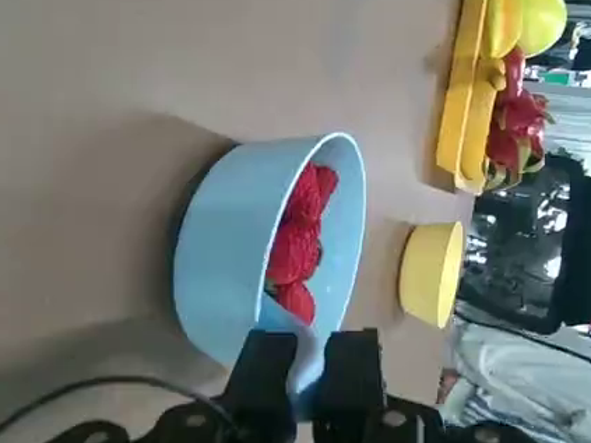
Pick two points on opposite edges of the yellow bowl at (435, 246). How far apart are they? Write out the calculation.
Real size ≈ 10.1 cm
Edges: (421, 319), (437, 224)
Apparent size = √((437 - 421)² + (319 - 224)²) = 96 px
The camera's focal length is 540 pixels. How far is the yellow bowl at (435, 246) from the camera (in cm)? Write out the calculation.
Distance = focal length · real size / apparent size = 540 · 10.1 / 96 = 56.8 cm
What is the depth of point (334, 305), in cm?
28.7
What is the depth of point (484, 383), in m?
1.381
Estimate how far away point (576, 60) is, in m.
5.592
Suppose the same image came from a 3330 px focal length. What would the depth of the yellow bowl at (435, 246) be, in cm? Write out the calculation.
Distance = focal length · real size / apparent size = 3330 · 10.1 / 96 = 350.3 cm
